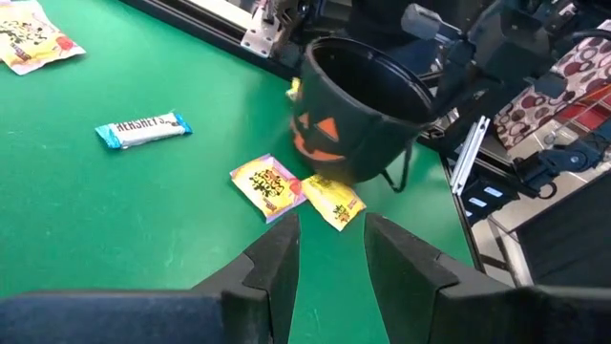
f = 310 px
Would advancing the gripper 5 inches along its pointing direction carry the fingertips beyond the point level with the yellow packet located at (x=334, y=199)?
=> nope
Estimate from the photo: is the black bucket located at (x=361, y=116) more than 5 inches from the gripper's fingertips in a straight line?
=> yep
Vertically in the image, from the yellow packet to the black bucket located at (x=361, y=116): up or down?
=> up
